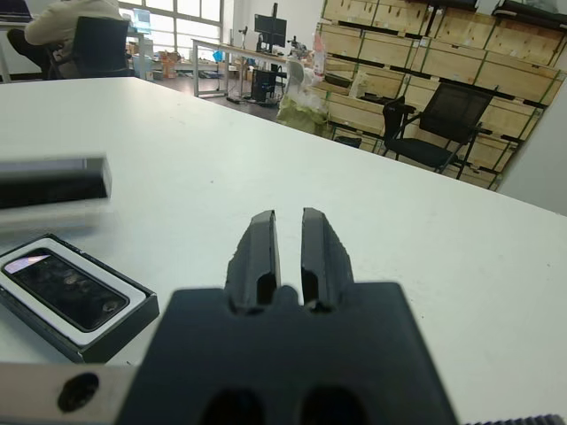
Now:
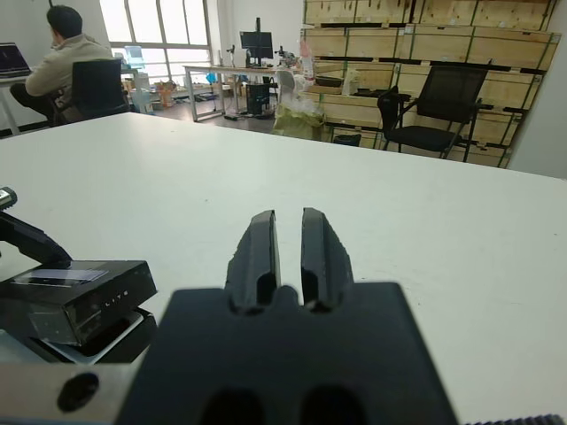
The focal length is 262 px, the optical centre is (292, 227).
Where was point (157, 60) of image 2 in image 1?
[164, 28]
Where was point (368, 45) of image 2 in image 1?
[382, 51]
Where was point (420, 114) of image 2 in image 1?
[422, 128]
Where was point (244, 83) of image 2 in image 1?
[251, 67]
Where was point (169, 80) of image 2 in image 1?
[174, 51]
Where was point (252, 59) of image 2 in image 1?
[263, 44]
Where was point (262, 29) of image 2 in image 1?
[278, 16]
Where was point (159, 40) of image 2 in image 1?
[170, 8]
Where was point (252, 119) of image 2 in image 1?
[254, 106]
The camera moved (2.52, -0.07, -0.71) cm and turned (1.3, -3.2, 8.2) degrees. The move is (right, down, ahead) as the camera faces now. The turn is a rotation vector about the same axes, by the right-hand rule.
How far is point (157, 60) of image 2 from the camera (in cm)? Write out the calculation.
Match in image 1: (164, 28)
Lens distortion: small
Corrected for the turn = (164, 28) rotated by (-1.3, 3.2, -8.2) degrees = (158, 61)
Shift in x = 158 - 157 = 1 px, too small to triangulate
Depth ≈ 417.6 cm
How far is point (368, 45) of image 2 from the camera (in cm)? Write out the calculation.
Match in image 1: (382, 51)
Lens distortion: small
Corrected for the turn = (382, 51) rotated by (-1.3, 3.2, -8.2) degrees = (371, 44)
Shift in x = 371 - 368 = 3 px, too small to triangulate
Depth ≈ 251.9 cm
